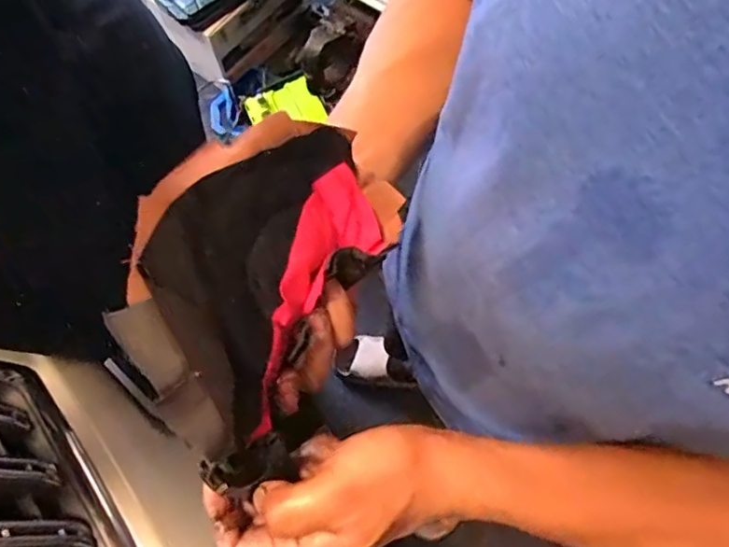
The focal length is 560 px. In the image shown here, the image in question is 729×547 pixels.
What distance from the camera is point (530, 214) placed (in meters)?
0.257

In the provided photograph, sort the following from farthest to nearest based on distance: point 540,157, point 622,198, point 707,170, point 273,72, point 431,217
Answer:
point 273,72 > point 431,217 > point 540,157 > point 622,198 > point 707,170

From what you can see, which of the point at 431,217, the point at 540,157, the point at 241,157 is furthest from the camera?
the point at 431,217

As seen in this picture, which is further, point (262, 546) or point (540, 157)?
point (262, 546)

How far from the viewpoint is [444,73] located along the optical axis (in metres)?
0.364

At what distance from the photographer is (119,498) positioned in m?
0.528

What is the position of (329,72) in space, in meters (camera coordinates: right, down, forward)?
(-0.071, -0.398, 1.109)

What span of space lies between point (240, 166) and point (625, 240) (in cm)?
16.7

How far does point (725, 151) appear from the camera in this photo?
17.4 cm

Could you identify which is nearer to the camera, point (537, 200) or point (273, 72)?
point (537, 200)

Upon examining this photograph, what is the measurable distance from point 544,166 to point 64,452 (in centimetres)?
47.6

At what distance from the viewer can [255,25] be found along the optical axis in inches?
59.43

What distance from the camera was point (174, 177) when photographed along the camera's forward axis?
0.820 ft

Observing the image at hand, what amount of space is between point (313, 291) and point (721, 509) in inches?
8.74

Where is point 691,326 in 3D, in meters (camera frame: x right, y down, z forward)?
(0.114, 0.019, 0.206)

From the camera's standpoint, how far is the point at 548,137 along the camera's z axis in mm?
232

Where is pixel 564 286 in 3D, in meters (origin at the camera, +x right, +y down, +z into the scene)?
(0.087, 0.005, 0.252)

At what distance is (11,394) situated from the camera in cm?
47.5

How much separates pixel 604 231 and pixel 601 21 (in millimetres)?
76

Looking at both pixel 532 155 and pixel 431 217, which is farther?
pixel 431 217

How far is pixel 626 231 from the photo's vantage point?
0.703 ft

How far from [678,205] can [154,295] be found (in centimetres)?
20.1

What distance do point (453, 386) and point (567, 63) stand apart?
0.250 m
